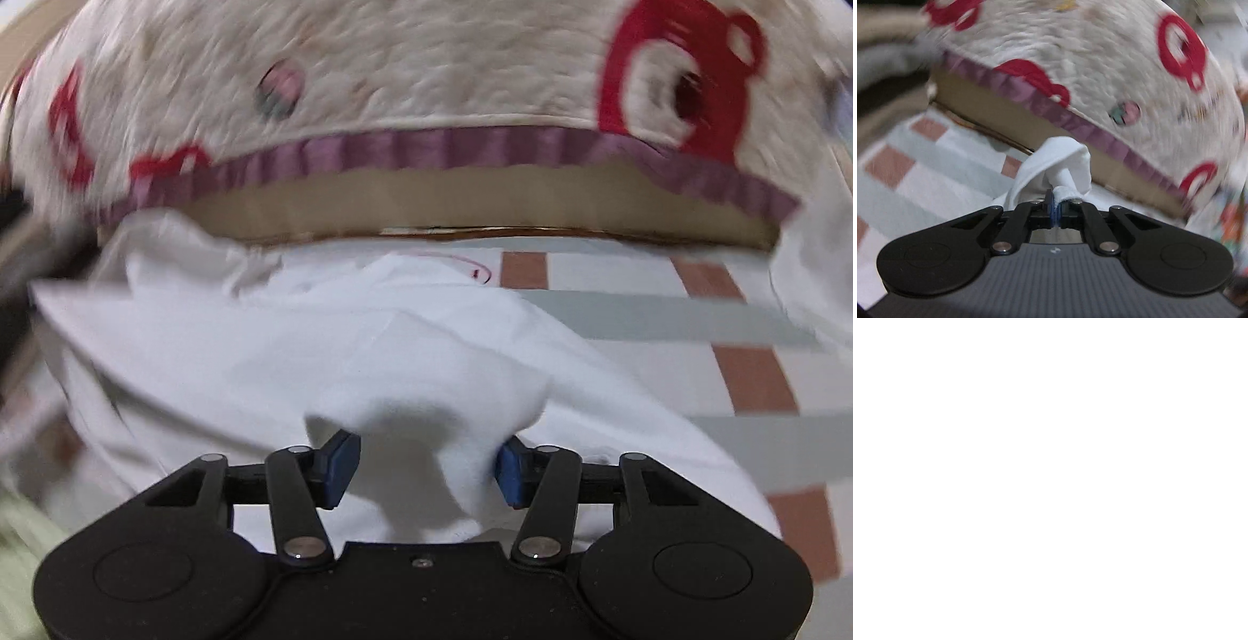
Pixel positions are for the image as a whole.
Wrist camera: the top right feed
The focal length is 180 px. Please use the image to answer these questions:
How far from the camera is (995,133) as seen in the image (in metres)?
0.406

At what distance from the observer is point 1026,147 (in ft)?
1.397

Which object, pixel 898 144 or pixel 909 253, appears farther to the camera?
pixel 898 144

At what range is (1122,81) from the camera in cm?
36.4

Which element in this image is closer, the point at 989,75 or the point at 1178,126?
the point at 989,75

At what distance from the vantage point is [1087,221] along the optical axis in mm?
81

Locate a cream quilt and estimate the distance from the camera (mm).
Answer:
[1101, 61], 346 mm

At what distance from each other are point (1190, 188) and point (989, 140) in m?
0.625

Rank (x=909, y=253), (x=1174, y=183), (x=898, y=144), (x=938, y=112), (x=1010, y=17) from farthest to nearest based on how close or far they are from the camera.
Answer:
(x=1174, y=183), (x=938, y=112), (x=1010, y=17), (x=898, y=144), (x=909, y=253)

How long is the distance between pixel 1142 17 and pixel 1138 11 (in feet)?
0.058

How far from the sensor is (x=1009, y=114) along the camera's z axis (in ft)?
1.281

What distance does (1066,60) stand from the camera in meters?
0.337

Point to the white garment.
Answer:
(1057,159)

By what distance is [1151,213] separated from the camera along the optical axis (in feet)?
1.667

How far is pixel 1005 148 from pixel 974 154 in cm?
8.3

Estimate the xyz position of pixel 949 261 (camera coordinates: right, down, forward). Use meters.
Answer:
(-0.035, 0.036, 0.047)

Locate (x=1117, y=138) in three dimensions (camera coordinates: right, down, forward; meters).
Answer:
(0.150, -0.034, 0.416)

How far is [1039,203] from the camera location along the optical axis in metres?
0.108

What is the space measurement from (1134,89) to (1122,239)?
0.384 meters
